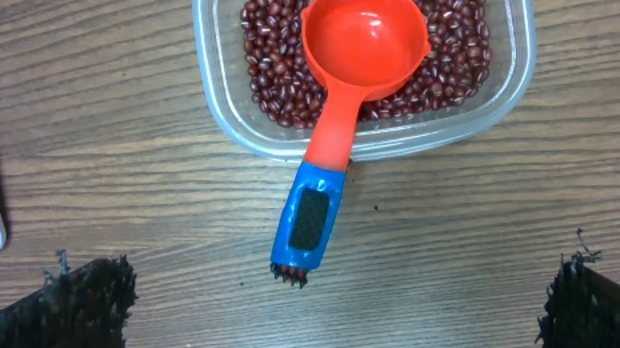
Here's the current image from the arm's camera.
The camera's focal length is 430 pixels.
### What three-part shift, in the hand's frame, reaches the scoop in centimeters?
1 centimetre to the right, 2 centimetres up and 17 centimetres forward

